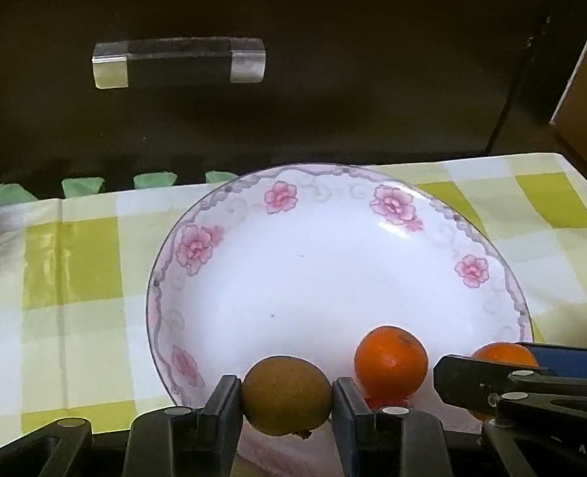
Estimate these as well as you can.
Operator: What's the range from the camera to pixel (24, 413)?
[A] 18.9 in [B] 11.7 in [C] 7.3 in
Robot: [C]
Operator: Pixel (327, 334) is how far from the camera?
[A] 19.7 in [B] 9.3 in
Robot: [B]
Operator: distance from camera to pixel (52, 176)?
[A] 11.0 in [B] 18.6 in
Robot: [A]
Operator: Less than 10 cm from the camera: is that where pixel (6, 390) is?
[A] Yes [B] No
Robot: [B]
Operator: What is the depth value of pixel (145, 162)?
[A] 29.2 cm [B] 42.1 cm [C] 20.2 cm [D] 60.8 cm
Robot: [A]
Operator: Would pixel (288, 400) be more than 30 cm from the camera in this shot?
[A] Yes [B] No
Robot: [B]
